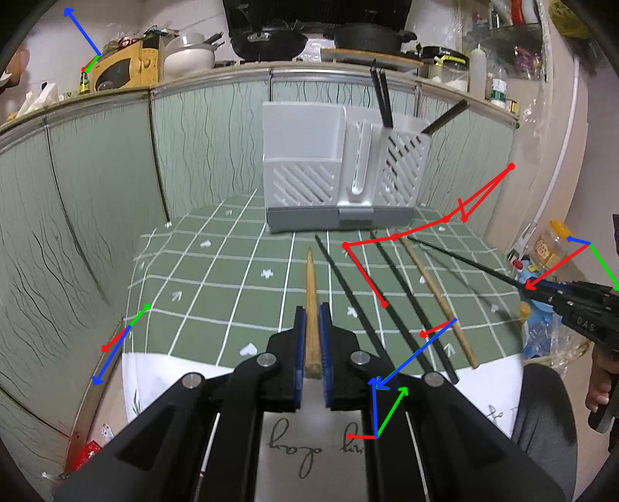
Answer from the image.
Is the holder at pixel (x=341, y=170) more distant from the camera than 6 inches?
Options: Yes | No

Yes

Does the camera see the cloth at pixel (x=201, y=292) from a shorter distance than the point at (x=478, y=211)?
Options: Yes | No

Yes

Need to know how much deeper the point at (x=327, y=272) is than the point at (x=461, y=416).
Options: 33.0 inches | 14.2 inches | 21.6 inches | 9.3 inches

9.3 inches

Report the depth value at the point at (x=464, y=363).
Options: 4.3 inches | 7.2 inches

7.2 inches

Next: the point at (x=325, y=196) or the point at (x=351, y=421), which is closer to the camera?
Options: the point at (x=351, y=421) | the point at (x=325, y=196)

the point at (x=351, y=421)

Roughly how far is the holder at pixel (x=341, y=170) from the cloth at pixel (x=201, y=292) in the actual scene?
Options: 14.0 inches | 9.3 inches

9.3 inches

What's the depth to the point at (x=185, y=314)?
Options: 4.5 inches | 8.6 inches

8.6 inches

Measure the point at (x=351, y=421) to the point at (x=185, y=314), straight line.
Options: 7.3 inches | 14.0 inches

7.3 inches

